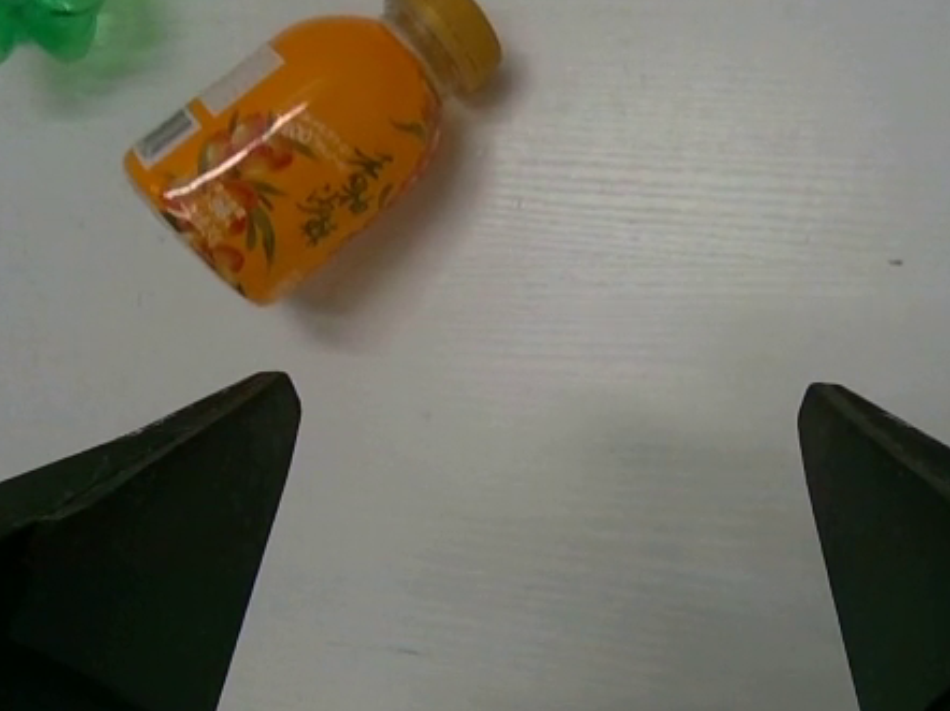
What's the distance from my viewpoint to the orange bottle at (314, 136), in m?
0.248 m
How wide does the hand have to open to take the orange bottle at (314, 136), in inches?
2.4 in
